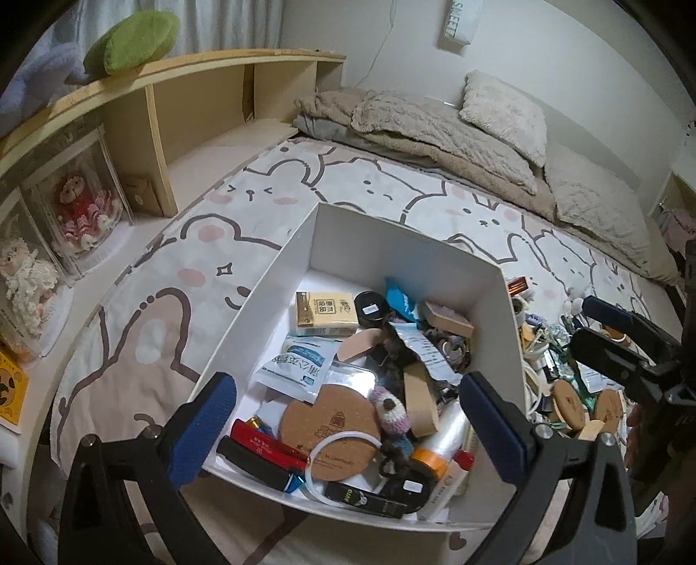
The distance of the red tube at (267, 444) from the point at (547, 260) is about 715 millimeters.
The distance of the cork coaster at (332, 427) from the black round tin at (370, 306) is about 169 millimeters.
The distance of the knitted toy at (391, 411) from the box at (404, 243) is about 205 millimeters.
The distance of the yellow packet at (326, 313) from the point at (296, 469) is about 181 millimeters.
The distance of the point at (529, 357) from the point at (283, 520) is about 399 millimeters.
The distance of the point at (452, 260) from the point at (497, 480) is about 267 millimeters.
